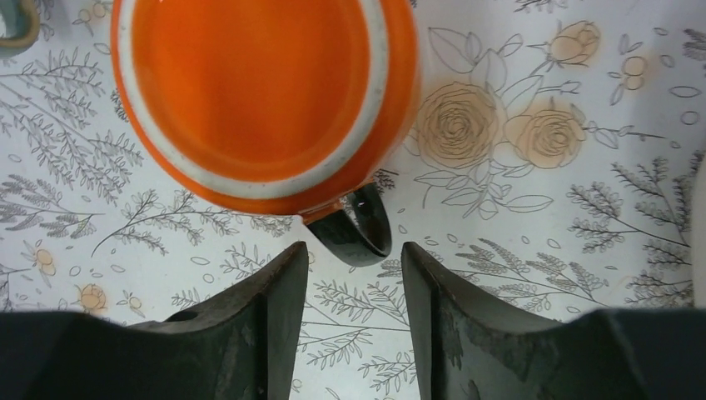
* **3D distance between the surface at column 187, row 362 and the surface at column 559, row 270 (centimetres):** 17.5
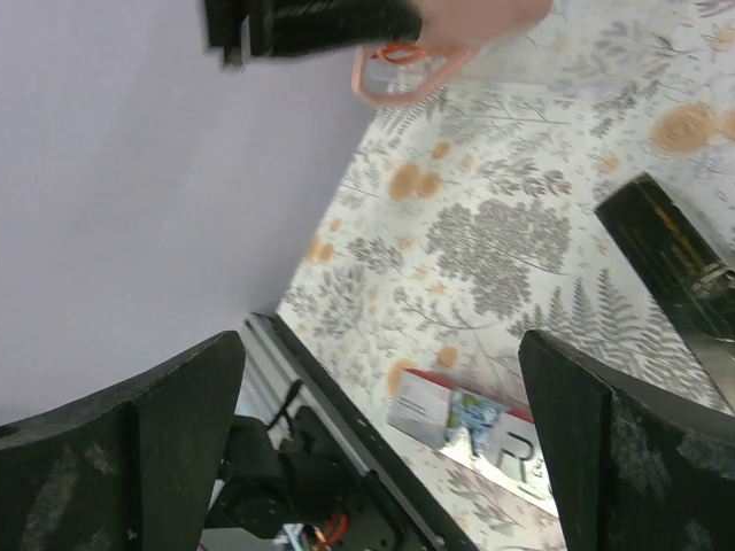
* **3D distance between the surface at column 332, row 498 and the surface at column 718, row 302 (centimetres):** 36.0
